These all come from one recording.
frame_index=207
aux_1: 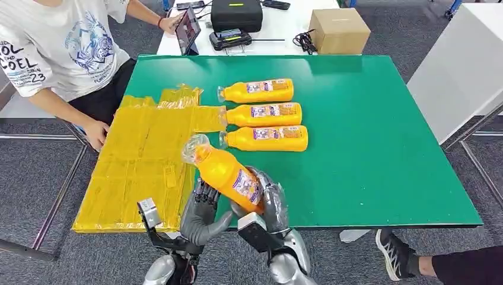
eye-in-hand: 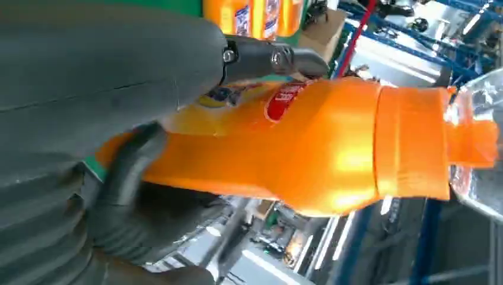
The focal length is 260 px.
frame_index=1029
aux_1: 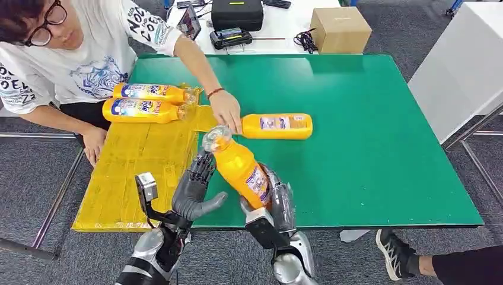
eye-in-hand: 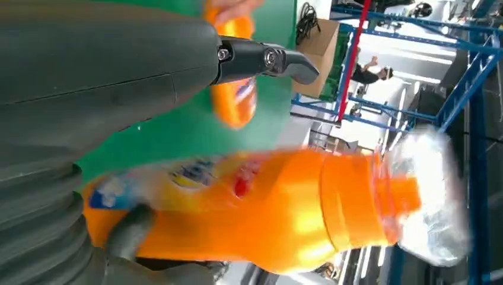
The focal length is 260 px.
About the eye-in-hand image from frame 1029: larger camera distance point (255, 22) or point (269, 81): point (269, 81)
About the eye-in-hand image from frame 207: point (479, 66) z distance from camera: 2.4 meters
